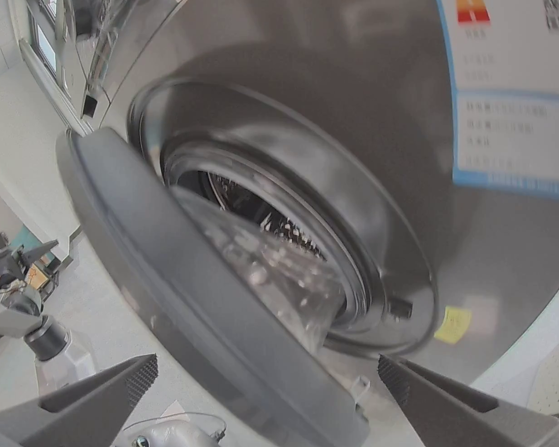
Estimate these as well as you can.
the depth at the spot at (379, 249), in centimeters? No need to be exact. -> That's 15cm.
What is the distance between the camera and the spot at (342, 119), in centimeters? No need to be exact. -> I'd estimate 10cm.
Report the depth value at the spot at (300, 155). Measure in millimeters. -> The depth is 131mm.
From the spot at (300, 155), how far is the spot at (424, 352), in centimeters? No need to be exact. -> ~22cm
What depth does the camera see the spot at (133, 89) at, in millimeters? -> It's 171mm away.
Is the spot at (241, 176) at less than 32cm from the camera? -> Yes
